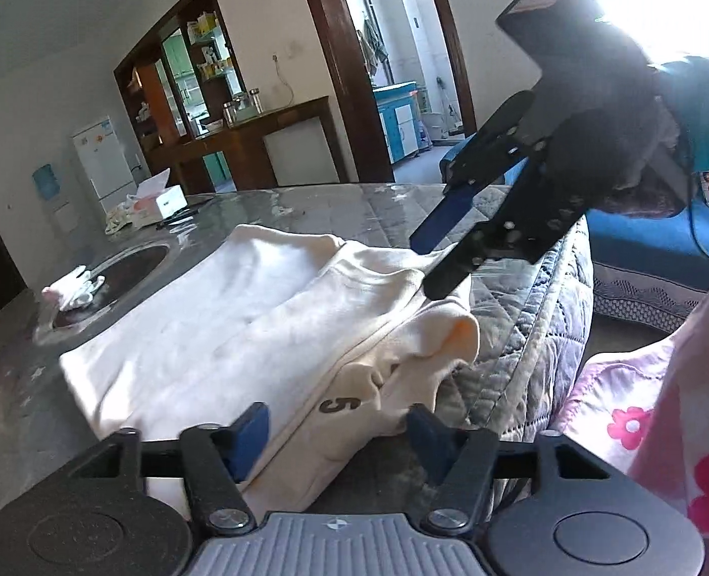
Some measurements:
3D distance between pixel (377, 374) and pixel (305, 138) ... 254.7 cm
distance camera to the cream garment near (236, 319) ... 29.5 cm
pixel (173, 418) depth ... 18.2 cm
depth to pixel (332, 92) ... 212.2 cm
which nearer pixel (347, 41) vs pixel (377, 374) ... pixel (377, 374)
